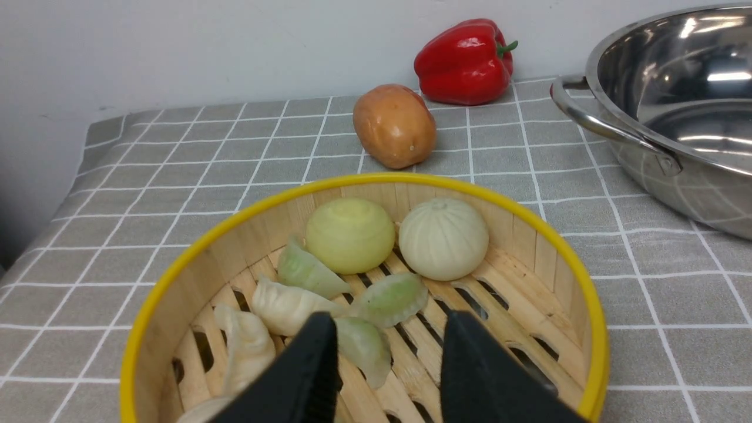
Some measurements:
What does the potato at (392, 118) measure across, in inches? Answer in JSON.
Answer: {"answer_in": 2.3}
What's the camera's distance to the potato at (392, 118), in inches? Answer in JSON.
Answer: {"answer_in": 16.1}
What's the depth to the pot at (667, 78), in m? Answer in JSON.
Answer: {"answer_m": 0.450}
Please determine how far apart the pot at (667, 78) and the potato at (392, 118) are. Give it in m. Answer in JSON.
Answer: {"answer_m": 0.240}
